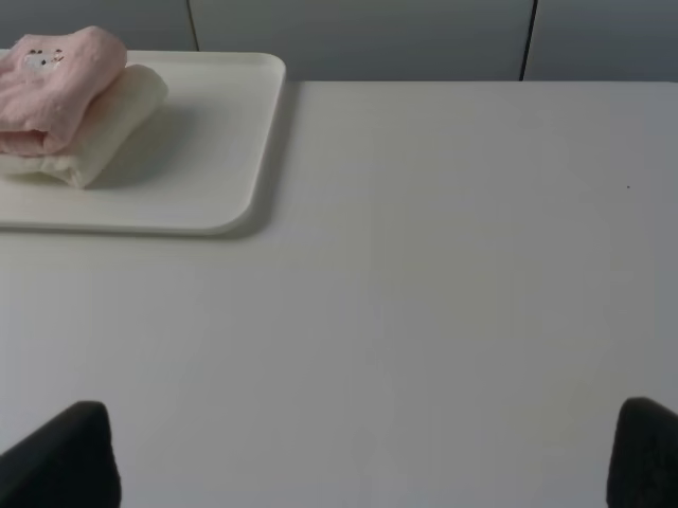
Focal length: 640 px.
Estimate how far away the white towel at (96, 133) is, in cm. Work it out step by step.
Physical size ≈ 13.5 cm
Edges: (40, 172), (166, 86)
Size in the image = √((166 − 40)² + (172 − 86)²) = 153 px
Distance from the camera = focal length × physical size ÷ size in the image = 640 × 13.5 ÷ 153 = 56.5 cm
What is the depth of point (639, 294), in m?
0.455
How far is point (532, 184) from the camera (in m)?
0.534
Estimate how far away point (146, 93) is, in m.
0.567
